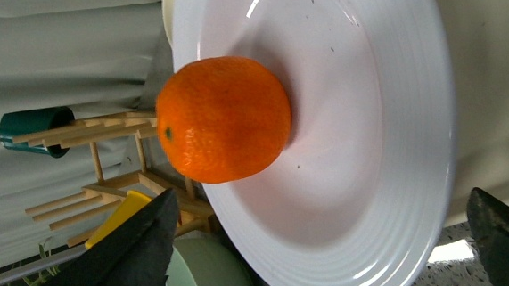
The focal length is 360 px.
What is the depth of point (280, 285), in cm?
20.9
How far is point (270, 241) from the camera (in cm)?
22.0
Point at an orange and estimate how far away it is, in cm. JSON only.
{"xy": [223, 109], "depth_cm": 18.2}
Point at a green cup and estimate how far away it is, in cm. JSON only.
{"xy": [42, 119], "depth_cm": 48.1}
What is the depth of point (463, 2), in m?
0.12
